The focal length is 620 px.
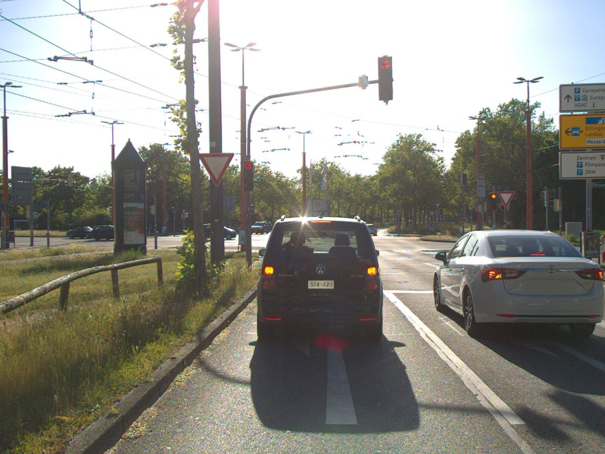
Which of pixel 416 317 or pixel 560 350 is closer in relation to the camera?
pixel 560 350

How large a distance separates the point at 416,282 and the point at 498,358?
1001cm

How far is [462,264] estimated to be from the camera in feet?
31.4

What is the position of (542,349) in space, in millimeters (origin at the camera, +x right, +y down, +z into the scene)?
(3000, 1466, 7708)

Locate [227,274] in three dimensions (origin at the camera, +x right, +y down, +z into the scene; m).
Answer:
(-1.68, 1.02, 14.07)

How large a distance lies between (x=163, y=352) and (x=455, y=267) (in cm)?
531

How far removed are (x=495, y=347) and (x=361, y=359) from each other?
1842 millimetres

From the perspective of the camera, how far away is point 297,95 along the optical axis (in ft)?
58.2

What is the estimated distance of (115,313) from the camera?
8.19 meters

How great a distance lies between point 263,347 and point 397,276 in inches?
467

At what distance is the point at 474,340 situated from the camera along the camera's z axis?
8344mm

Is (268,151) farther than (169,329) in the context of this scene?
Yes

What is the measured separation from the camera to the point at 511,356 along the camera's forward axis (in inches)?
290

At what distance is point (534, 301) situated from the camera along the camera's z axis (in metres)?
8.01

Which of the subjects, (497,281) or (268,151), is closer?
(497,281)

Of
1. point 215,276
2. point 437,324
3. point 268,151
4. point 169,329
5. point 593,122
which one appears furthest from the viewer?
point 268,151

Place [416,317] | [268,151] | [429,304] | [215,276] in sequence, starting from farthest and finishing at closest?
1. [268,151]
2. [215,276]
3. [429,304]
4. [416,317]

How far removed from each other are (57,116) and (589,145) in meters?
19.0

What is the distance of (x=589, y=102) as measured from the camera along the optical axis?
2191 cm

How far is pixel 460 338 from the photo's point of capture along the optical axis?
854cm

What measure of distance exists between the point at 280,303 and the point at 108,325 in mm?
2140

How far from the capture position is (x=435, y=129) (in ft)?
112

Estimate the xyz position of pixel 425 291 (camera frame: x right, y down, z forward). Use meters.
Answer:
(2.88, 1.45, 14.52)
